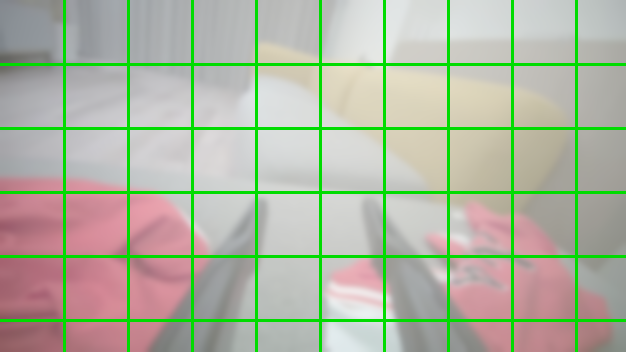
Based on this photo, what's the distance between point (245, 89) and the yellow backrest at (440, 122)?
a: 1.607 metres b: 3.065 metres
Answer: b
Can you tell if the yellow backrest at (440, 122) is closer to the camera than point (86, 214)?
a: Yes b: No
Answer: b
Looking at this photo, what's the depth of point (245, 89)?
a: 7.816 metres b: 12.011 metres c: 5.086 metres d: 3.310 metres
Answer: d
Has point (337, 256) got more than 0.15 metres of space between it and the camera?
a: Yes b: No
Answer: a
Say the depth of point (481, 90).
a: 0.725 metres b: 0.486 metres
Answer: a
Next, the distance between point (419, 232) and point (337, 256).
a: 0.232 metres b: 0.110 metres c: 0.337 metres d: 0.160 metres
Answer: d
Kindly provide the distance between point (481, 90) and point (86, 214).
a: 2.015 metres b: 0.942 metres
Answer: b
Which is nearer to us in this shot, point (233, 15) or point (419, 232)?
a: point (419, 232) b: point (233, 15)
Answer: a
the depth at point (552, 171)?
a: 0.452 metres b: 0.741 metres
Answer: b
